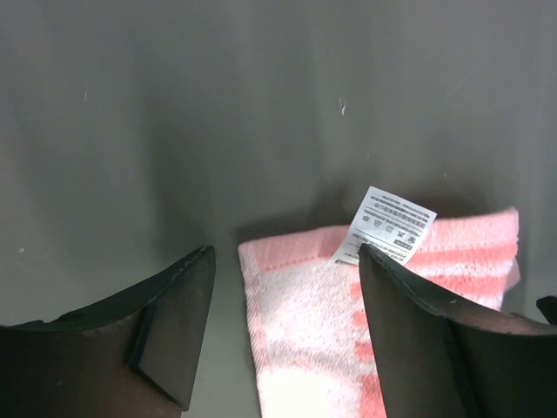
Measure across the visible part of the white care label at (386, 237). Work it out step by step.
Actual span ≈ 3.2 cm
Opposite edges: (353, 220), (414, 252)
Span in pixels = √((414 - 353)² + (252 - 220)²) = 69 px
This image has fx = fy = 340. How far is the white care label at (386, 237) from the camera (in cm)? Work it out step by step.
Depth = focal length · actual span / span in pixels = 340 · 3.2 / 69 = 15.8 cm
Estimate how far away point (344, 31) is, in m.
0.148
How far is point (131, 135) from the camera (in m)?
0.127
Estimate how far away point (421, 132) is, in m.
0.176
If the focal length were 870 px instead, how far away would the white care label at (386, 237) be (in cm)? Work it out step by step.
Depth = focal length · actual span / span in pixels = 870 · 3.2 / 69 = 40.3 cm
